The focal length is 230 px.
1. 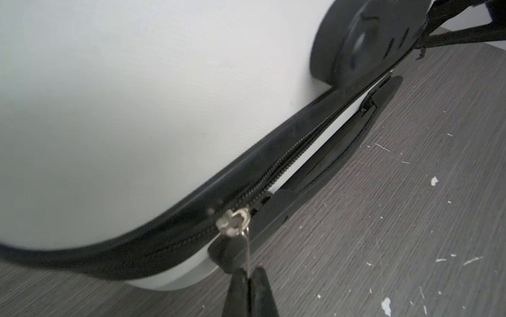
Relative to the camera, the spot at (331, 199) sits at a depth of 0.22 meters.
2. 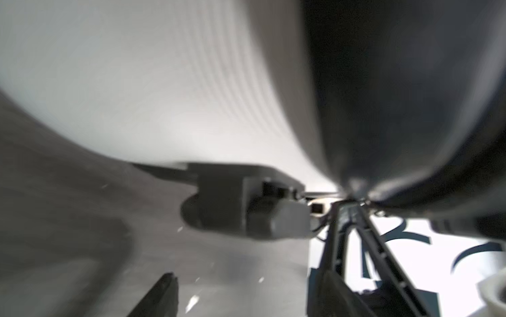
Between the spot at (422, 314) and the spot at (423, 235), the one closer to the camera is the spot at (422, 314).
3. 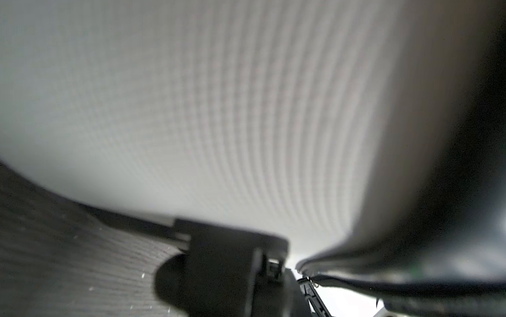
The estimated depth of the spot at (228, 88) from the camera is 0.04 meters.
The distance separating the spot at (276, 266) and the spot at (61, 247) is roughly 0.07 meters.
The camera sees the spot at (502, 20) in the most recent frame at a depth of 0.03 meters.
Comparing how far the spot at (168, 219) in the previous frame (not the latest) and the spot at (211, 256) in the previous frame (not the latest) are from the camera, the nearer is the spot at (168, 219) in the previous frame (not the latest).
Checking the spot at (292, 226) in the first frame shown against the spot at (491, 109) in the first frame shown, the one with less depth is the spot at (292, 226) in the first frame shown.
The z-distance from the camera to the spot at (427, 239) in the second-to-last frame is 0.59 meters.
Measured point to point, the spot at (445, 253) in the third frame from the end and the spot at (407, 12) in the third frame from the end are 0.19 meters apart.
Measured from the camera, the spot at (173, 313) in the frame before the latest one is 0.09 meters away.
